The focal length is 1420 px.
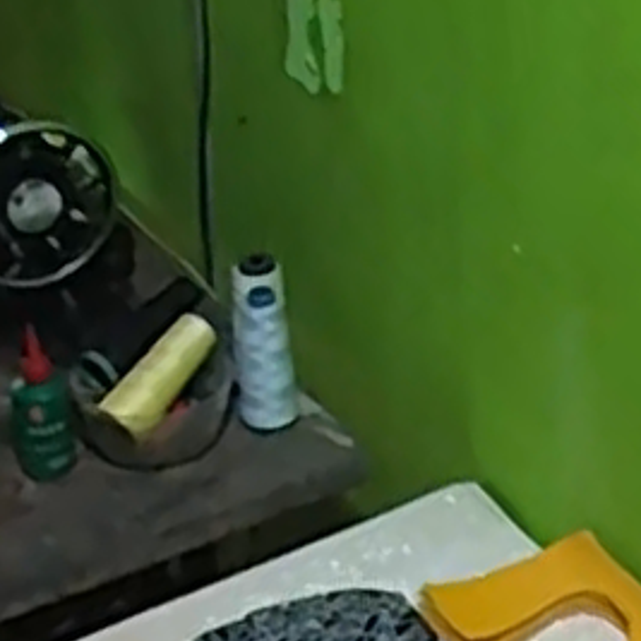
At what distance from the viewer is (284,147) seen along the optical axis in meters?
1.20

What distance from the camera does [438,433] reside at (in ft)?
3.51

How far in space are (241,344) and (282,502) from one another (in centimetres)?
12.2

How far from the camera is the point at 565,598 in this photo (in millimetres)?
913

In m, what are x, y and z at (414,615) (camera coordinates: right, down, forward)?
(0.057, 0.179, 0.886)

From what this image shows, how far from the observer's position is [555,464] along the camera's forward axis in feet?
3.12

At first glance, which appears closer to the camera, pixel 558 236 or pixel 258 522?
pixel 558 236

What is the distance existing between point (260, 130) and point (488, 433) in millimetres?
362

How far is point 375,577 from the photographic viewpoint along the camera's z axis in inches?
37.01

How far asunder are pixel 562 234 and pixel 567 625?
244 mm

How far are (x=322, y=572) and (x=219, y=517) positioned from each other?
13.4 cm

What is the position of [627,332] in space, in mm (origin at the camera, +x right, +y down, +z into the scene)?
(182, 7, 839)

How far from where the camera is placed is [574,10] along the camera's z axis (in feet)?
2.49

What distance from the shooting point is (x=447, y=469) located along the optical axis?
1.06 m

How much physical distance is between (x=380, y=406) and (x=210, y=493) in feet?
0.54

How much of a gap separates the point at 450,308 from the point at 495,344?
62 millimetres

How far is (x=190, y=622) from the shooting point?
3.069 ft

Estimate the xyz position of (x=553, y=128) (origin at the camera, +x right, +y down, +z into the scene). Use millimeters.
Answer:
(137, -113, 823)

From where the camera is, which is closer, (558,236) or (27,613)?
(558,236)

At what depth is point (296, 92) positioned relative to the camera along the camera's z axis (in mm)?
1138
